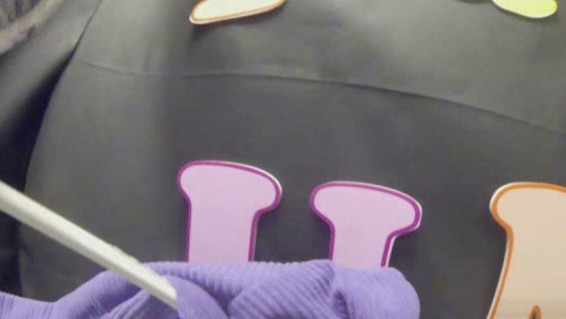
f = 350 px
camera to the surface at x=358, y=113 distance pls 39.5 cm
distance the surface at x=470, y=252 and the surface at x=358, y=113 22.7 cm
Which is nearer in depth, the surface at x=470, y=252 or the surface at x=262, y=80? the surface at x=470, y=252
